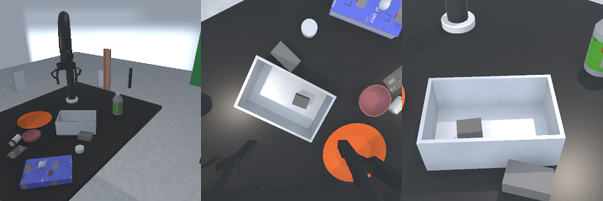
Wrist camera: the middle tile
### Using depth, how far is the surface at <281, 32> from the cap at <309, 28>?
about 8 centimetres

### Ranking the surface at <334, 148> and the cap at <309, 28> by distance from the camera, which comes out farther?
the surface at <334, 148>

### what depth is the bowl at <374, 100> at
about 43 centimetres

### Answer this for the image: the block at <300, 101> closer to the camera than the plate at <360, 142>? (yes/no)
yes

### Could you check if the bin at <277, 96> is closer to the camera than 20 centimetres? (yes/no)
no

